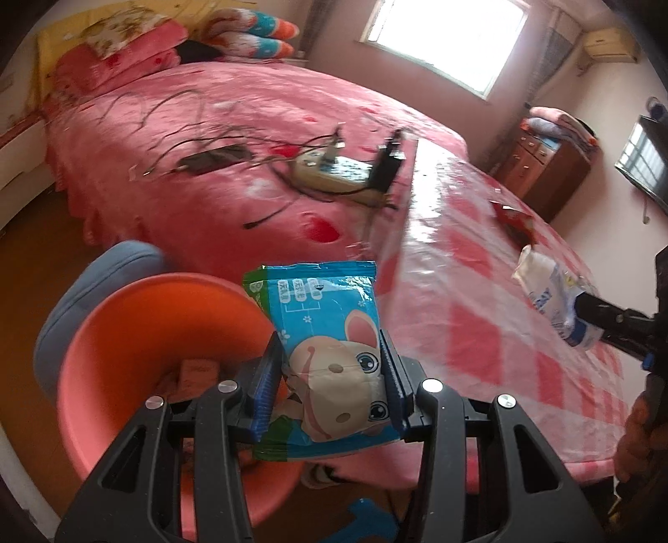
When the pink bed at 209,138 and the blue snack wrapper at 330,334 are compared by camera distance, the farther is the pink bed.
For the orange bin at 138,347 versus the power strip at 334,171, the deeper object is the power strip.
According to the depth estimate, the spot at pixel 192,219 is 31 cm from the camera.
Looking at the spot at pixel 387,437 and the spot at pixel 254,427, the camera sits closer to the spot at pixel 254,427.
